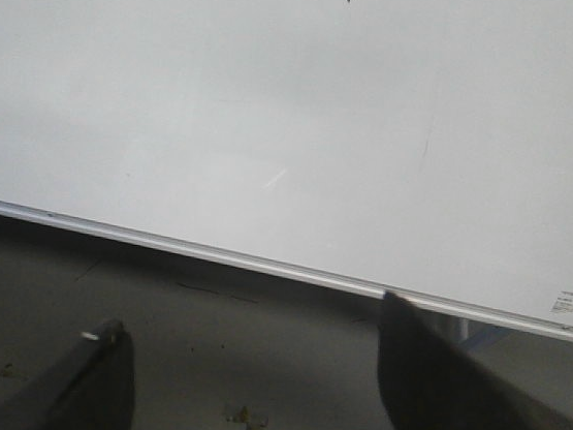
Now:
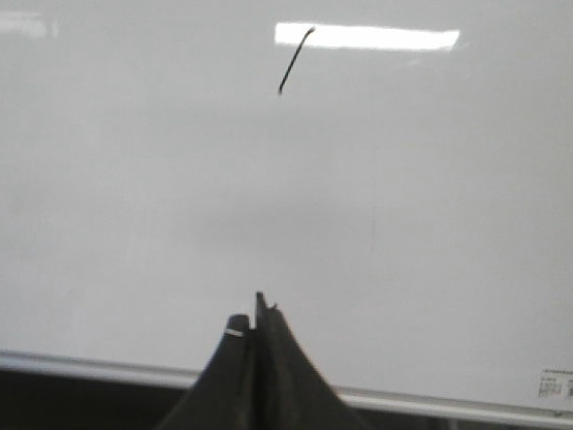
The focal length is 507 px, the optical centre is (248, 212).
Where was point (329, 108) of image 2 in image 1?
[406, 20]
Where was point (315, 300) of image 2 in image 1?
[358, 207]
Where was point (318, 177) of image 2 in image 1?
[381, 92]
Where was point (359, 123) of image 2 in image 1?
[435, 40]
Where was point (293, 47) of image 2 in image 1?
out of view
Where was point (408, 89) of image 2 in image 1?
[495, 8]
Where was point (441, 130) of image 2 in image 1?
[521, 57]
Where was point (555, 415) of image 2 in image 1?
[563, 328]
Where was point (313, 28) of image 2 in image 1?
out of view
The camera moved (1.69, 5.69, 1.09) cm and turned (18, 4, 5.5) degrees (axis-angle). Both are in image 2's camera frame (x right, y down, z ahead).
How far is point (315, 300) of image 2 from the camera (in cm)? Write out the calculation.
Same point in image 1: (358, 207)
Lens distortion: small
With the camera's turn undone = (358, 207) rotated by (-18, -4, -5.5) degrees = (332, 361)
Shift in y = 361 − 300 = 61 px
Pixels from centre = 361 − 212 = 149 px
Depth = (focal length × move down − pixels from centre × move ahead) ÷ shift = (507 × 5.69 − 149 × 1.09) ÷ 61 = (2884.83 − 162.41) ÷ 61 = 2722.42 ÷ 61 = 44.6 cm
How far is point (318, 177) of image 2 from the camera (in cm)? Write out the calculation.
Same point in image 1: (381, 92)
Lens distortion: small
With the camera's turn undone = (381, 92) rotated by (-18, -4, -5.5) degrees = (337, 244)
Shift in y = 244 − 177 = 67 px
Pixels from centre = 244 − 212 = 32 px
Depth = (focal length × move down − pixels from centre × move ahead) ÷ shift = (507 × 5.69 − 32 × 1.09) ÷ 67 = (2884.83 − 34.88) ÷ 67 = 2849.95 ÷ 67 = 42.5 cm
